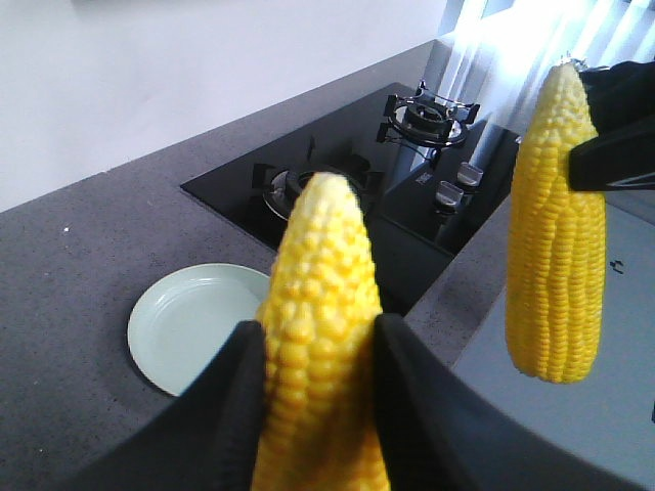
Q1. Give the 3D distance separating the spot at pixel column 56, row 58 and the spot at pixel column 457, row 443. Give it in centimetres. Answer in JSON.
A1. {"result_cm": 69.5}

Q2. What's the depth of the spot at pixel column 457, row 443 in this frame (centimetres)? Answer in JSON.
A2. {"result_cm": 6.8}

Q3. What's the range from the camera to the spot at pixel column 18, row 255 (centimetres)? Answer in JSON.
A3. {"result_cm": 62.0}

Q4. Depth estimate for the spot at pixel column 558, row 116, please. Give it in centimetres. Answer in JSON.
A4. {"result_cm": 25.4}

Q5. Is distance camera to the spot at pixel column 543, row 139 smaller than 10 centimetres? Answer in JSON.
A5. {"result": false}

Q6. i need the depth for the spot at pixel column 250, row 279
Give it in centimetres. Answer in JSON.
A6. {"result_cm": 64.5}

